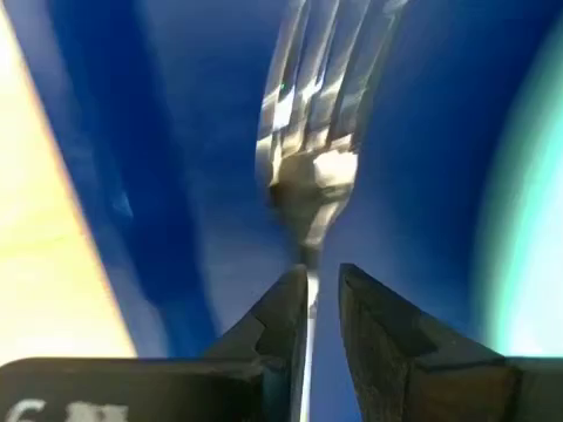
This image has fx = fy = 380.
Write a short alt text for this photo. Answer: A blurry close-up of a silver fork over a blue surface, with dark gripper fingers at the bottom edge.
What tool-frame translation puts the tip on the fork located at (309, 106)? No need to be exact. Reply in plain English. Answer: Travel 0 centimeters left, 5 centimeters up and 1 centimeter forward.
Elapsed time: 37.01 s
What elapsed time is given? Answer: The elapsed time is 37.01 s.
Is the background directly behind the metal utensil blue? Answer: Yes, the surface behind it is blue.
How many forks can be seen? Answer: One fork
